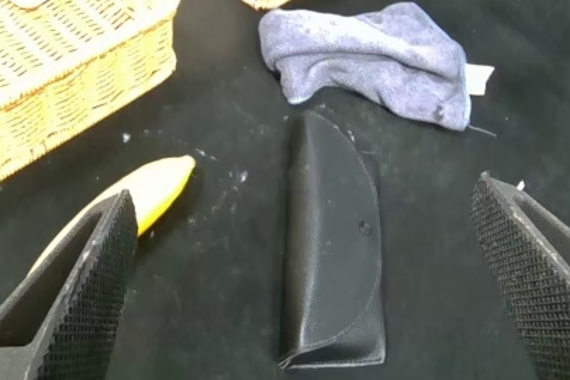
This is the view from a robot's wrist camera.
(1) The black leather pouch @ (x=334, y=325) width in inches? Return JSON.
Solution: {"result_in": 2.5}
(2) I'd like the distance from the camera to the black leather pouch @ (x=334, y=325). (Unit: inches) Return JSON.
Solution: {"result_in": 10.5}
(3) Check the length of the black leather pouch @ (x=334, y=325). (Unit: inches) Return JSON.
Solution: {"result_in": 6.6}
